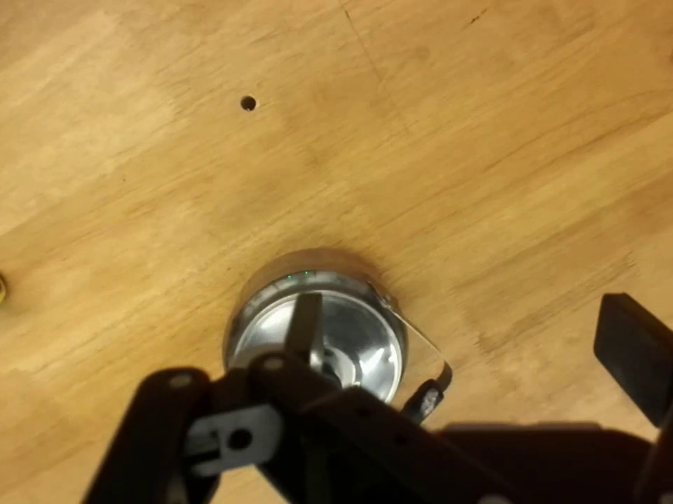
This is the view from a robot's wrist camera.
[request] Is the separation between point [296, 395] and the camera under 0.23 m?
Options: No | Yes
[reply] Yes
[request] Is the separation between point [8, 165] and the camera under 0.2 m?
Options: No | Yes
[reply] No
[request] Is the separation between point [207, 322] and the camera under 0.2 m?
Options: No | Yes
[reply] No
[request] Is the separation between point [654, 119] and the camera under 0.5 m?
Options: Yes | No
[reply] Yes
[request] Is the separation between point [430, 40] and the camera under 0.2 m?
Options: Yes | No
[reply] No
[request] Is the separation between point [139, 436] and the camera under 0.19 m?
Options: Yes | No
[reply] Yes
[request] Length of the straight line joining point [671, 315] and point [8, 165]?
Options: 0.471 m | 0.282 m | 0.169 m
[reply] 0.471 m
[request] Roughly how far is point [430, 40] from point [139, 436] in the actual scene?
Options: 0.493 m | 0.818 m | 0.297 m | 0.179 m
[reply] 0.297 m
